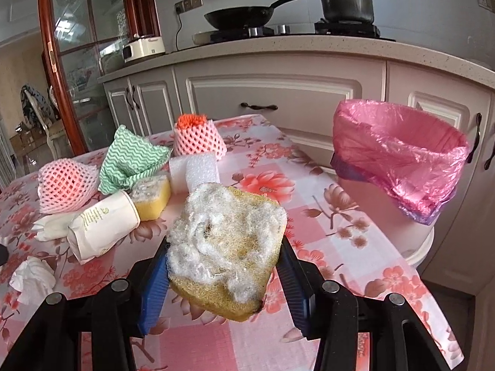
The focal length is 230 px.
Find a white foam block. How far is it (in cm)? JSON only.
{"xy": [201, 169], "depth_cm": 26.6}
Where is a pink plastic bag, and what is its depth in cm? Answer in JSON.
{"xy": [395, 147], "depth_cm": 21.5}
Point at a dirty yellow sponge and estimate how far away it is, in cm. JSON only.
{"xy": [151, 193], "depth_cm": 27.9}
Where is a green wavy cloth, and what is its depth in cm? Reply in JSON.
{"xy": [132, 159], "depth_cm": 35.4}
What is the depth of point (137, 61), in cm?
126.9
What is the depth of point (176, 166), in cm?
29.8
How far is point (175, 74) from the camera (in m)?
0.84
